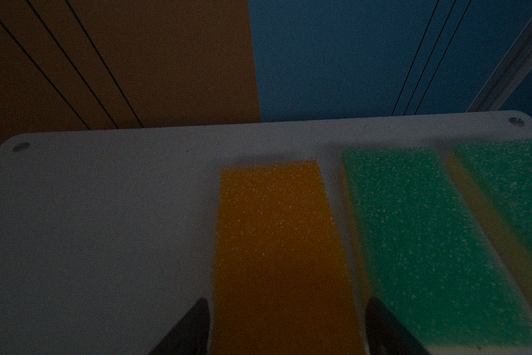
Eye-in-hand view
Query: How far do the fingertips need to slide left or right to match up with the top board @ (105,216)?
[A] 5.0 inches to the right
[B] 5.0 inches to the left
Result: [B] 5.0 inches to the left
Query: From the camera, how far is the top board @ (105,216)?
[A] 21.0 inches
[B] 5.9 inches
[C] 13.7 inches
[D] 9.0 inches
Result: [B] 5.9 inches
